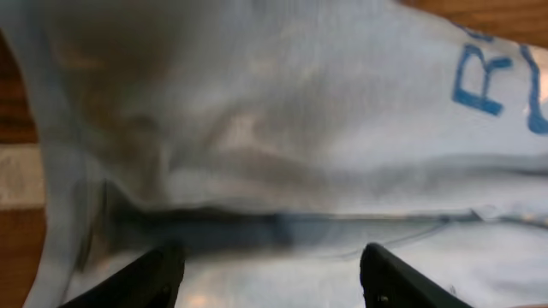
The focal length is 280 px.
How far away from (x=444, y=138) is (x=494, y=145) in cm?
3.6

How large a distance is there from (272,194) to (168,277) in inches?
2.61

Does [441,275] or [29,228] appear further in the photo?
[441,275]

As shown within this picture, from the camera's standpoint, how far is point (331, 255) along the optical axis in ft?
0.525

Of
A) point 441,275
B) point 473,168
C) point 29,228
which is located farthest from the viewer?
point 441,275

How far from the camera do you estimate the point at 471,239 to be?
0.189 metres

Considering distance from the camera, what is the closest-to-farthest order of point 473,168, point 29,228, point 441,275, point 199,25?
point 199,25
point 29,228
point 473,168
point 441,275

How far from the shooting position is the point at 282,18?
0.104 metres

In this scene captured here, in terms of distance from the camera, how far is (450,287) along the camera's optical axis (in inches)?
8.24

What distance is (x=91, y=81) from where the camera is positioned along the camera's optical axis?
10.3 centimetres

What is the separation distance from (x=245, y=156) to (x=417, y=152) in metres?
0.088

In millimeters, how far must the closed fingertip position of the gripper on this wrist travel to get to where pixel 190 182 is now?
53

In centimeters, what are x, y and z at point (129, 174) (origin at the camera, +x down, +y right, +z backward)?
(0.8, -6.3, -12.0)

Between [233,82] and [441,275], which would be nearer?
[233,82]

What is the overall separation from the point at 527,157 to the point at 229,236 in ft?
0.590

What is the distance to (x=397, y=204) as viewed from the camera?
0.154 metres

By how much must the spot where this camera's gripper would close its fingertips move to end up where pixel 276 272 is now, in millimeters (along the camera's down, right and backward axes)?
(33, 2, -63)

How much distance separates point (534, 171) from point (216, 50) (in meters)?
0.202

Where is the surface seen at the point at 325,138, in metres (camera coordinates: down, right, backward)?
(-0.008, 0.023, -0.130)

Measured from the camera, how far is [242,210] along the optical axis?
13.8 centimetres

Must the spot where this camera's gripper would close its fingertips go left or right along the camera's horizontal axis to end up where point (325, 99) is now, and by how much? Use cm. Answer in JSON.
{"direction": "right", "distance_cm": 2.3}

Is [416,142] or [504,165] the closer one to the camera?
[416,142]

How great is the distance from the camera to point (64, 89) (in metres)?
0.102

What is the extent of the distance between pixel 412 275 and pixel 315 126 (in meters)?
0.074

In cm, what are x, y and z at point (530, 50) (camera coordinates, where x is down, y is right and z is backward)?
(-5.2, 12.7, -13.7)

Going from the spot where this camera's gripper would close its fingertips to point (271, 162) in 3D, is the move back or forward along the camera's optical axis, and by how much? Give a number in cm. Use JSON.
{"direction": "forward", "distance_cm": 3.6}

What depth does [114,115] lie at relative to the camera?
110 millimetres
